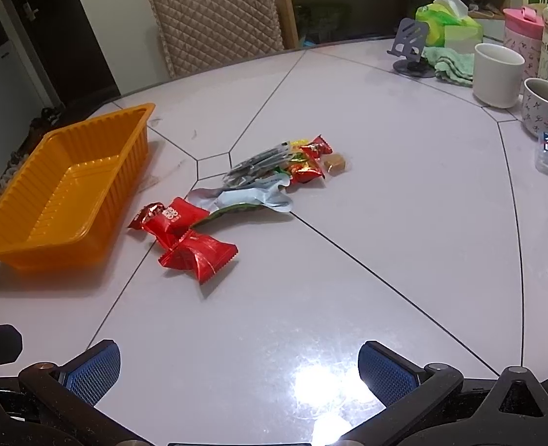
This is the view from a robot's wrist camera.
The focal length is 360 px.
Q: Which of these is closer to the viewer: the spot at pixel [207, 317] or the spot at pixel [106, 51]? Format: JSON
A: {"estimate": "spot at pixel [207, 317]"}
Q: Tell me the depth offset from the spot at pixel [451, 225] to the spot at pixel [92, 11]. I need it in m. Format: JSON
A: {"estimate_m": 0.86}
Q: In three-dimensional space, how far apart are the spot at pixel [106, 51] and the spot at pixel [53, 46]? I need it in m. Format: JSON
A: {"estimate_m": 1.81}
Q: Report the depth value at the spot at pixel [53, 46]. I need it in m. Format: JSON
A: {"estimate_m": 2.49}
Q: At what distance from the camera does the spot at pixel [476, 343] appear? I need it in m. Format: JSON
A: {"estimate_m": 0.26}
